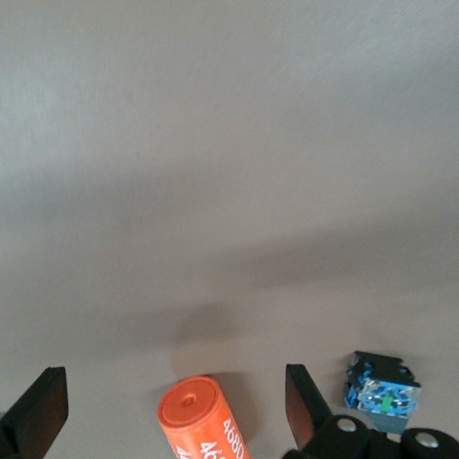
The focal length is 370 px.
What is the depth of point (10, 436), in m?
0.109
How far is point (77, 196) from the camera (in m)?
0.228
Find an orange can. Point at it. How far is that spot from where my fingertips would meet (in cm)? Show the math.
Where the fingertips would meet: pixel (178, 373), depth ~ 16.4 cm
Orange can: pixel (195, 418), depth ~ 23.0 cm
Ahead = object depth - fingertip depth = 23.0 - 16.4 = 6.6 cm
Right of the fingertips ~ 0.6 cm
Down from the fingertips ~ 5.3 cm
Distance = sqrt(ahead**2 + right**2 + down**2) = sqrt(6.6**2 + 0.6**2 + 5.3**2) = 8.5 cm
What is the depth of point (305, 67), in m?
0.194
